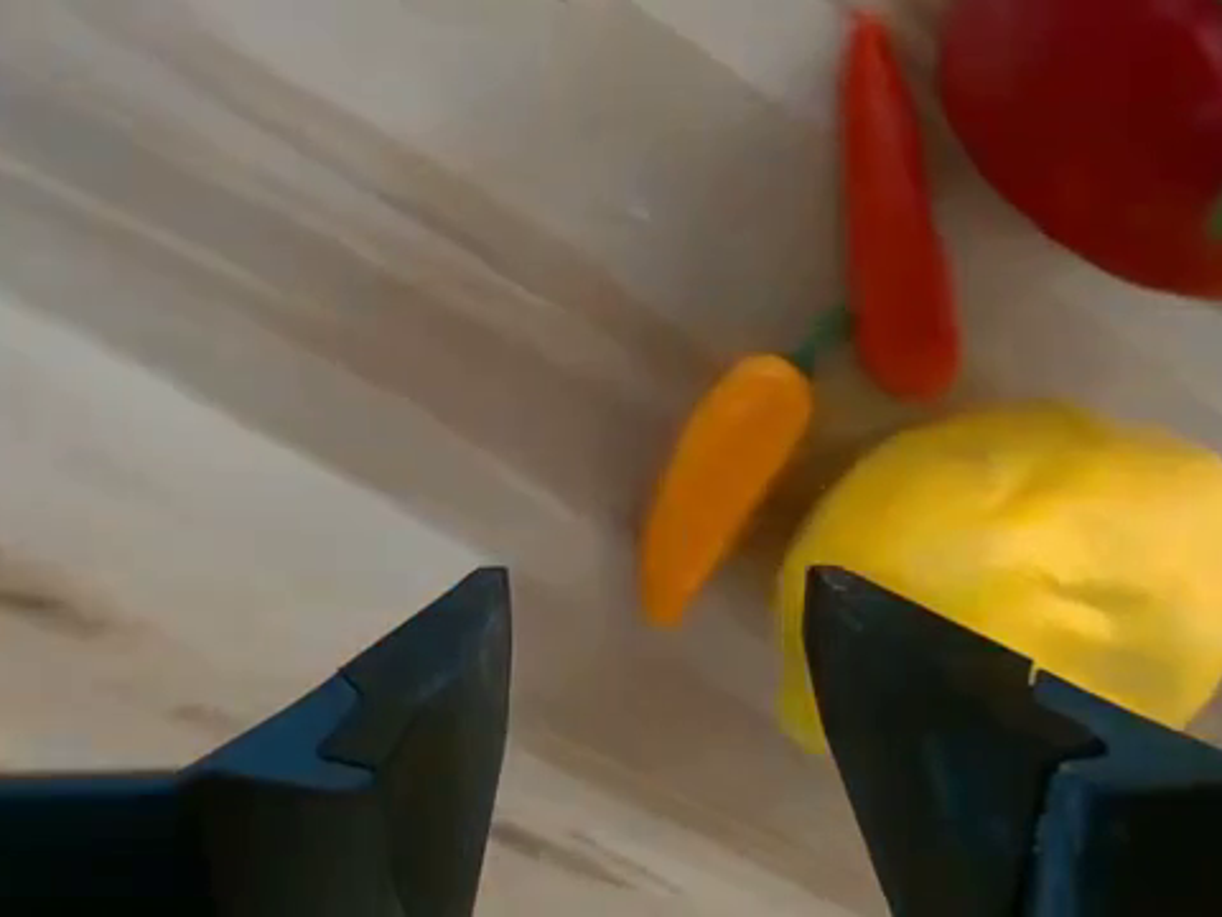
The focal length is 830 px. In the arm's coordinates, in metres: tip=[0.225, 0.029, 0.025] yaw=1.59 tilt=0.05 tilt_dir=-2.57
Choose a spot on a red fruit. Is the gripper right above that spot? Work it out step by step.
Red fruit: at (1154, 115)
Going straight down, the gripper lands at: (664, 518)
Offset right in the picture ~ 0.045 m
Offset up in the picture ~ 0.059 m
Picture right, in the arm's axes = (cos(yaw), sin(yaw)) = (cos(1.59), sin(1.59)) = (-0.019, 1.000)
Picture up, in the arm's axes = (-sin(yaw), cos(yaw)) = (-1.000, -0.019)
Move = offset right * picture right + offset up * picture up = 0.045 * (-0.019, 1.000) + 0.059 * (-1.000, -0.019) = (-0.060, 0.044) m
New position = tip + move = (0.225, 0.029) + (-0.060, 0.044) = (0.165, 0.073) m
Length of the move = sqrt((-0.060)**2 + 0.044**2) = 0.074 m
Lined up (within 0.02 m)? 0.074 >= 0.02, so no
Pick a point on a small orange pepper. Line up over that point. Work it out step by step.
Small orange pepper: at (714, 480)
Going straight down, the gripper lands at: (664, 518)
Offset right in the picture ~ 0.008 m
Offset up in the picture ~ 0.008 m
Picture right, in the arm's axes = (cos(yaw), sin(yaw)) = (cos(1.59), sin(1.59)) = (-0.019, 1.000)
Picture up, in the arm's axes = (-sin(yaw), cos(yaw)) = (-1.000, -0.019)
Move = offset right * picture right + offset up * picture up = 0.008 * (-0.019, 1.000) + 0.008 * (-1.000, -0.019) = (-0.008, 0.008) m
New position = tip + move = (0.225, 0.029) + (-0.008, 0.008) = (0.217, 0.037) m
Length of the move = sqrt((-0.008)**2 + 0.008**2) = 0.011 m
Lined up already (within 0.02 m)? 0.011 < 0.02, so yes
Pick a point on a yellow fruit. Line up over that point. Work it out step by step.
Yellow fruit: at (1052, 566)
Going straight down, the gripper lands at: (664, 518)
Offset right in the picture ~ 0.051 m
Offset up in the picture ~ 0.004 m
Picture right, in the arm's axes = (cos(yaw), sin(yaw)) = (cos(1.59), sin(1.59)) = (-0.019, 1.000)
Picture up, in the arm's axes = (-sin(yaw), cos(yaw)) = (-1.000, -0.019)
Move = offset right * picture right + offset up * picture up = 0.051 * (-0.019, 1.000) + 0.004 * (-1.000, -0.019) = (-0.005, 0.051) m
New position = tip + move = (0.225, 0.029) + (-0.005, 0.051) = (0.220, 0.080) m
Length of the move = sqrt((-0.005)**2 + 0.051**2) = 0.051 m
Lined up already (within 0.02 m)? 0.051 >= 0.02, so no
